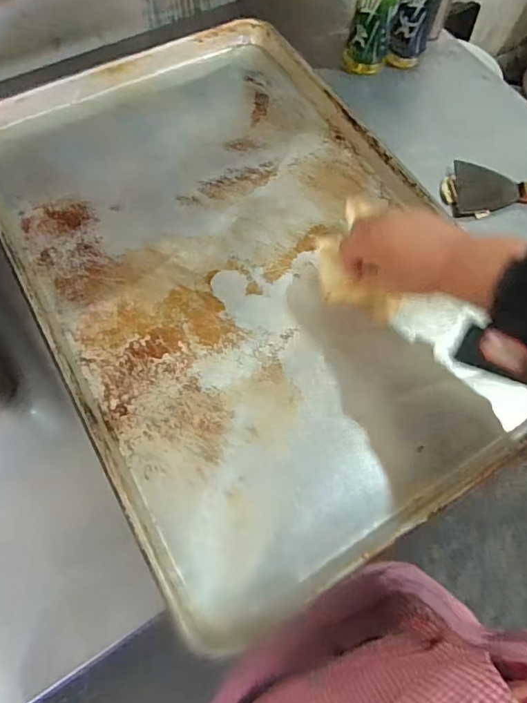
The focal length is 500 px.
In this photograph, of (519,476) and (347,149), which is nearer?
(347,149)

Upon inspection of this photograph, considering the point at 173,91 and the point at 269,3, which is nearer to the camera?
the point at 173,91

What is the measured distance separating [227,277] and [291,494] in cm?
21.9

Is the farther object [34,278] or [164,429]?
[34,278]

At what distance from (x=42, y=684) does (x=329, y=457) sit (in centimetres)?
34.1

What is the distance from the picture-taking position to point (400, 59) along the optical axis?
2.617 feet

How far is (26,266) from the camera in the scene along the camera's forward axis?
0.51m

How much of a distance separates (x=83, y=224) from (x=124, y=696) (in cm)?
112.7

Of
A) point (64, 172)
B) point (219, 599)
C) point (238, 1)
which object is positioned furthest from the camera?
point (238, 1)

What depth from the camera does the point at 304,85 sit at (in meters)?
0.60

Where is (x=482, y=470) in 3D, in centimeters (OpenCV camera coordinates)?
(18.4, 9.8, 41.9)

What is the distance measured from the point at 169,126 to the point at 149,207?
0.12 m

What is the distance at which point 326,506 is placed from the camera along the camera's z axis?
427mm

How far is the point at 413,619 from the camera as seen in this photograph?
16.21 inches

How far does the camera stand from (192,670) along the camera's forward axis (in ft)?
4.07

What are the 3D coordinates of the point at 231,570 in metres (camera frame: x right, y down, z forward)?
(-0.024, 0.169, 0.407)

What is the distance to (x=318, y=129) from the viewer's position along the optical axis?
23.04 inches

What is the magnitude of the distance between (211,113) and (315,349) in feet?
1.08

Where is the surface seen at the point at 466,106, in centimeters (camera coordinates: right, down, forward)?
(34.0, -41.2, 79.0)

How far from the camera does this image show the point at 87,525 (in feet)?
1.79

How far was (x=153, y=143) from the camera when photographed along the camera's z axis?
1.898 ft

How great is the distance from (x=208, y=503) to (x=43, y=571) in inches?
8.83

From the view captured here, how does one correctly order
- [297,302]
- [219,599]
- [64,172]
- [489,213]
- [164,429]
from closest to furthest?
[219,599], [164,429], [297,302], [64,172], [489,213]
